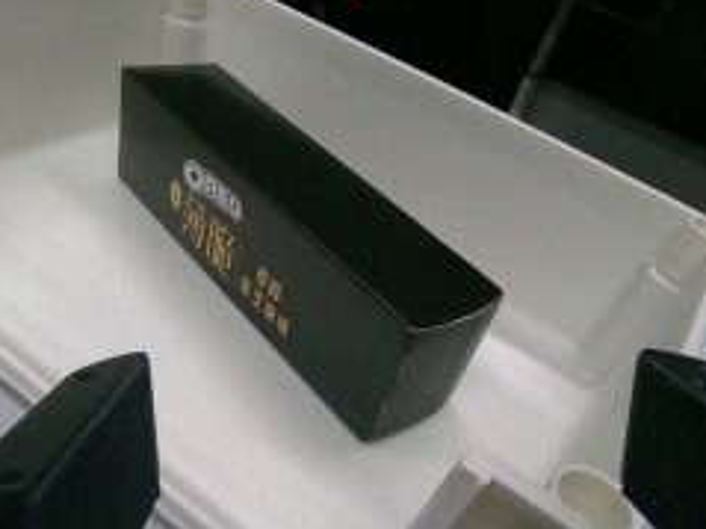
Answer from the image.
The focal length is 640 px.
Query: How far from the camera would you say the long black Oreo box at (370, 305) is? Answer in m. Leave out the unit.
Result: 0.202
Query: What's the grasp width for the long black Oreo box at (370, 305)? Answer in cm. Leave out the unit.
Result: 6.9
